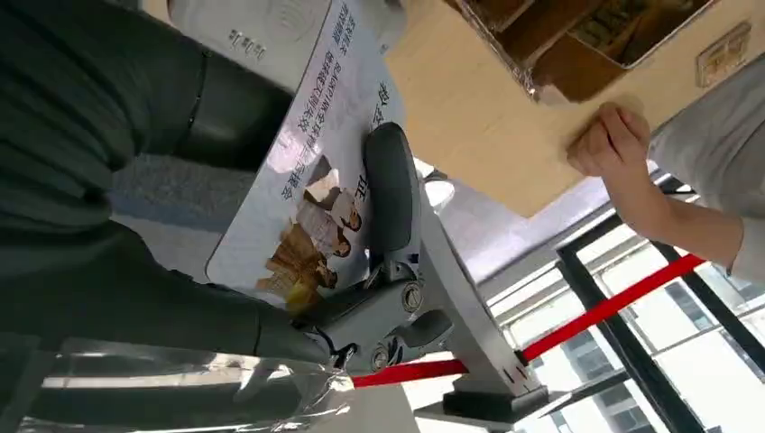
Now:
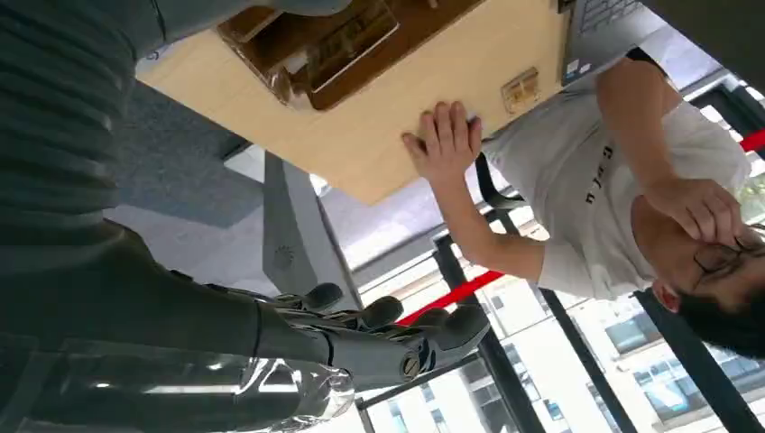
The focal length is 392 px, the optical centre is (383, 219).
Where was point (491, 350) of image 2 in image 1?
[642, 368]
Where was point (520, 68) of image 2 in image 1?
[729, 25]
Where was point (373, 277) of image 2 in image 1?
[490, 292]
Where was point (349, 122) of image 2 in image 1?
[519, 126]
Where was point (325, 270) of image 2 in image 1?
[456, 289]
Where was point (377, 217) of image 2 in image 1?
[492, 230]
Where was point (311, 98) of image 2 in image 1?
[565, 89]
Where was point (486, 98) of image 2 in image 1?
[675, 74]
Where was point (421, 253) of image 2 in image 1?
[542, 263]
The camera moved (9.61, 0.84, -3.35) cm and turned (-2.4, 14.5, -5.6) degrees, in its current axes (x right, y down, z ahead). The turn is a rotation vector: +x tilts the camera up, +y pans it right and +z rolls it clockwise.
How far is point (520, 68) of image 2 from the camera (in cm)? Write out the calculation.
Same point in image 1: (729, 25)
Lens distortion: small
Corrected for the turn = (729, 25) rotated by (2.4, -14.5, 5.6) degrees = (601, 64)
Parallax in x = 601 - 520 = 81 px
Pixels from centre = 601 - 383 = 218 px
Depth = (focal length · move right - pixels from centre · move ahead) / parallax = (392 · 9.61 - 218 · (-3.35)) / 81 = (3767.12 - (-730.3)) / 81 = 4497.42 / 81 = 55.5 cm
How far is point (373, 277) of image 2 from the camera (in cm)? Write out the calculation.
Same point in image 1: (490, 292)
Lens distortion: small
Corrected for the turn = (490, 292) rotated by (2.4, -14.5, 5.6) degrees = (382, 278)
Parallax in x = 382 - 373 = 9 px, too small to triangulate
Depth by eye ≈ 384.7 cm
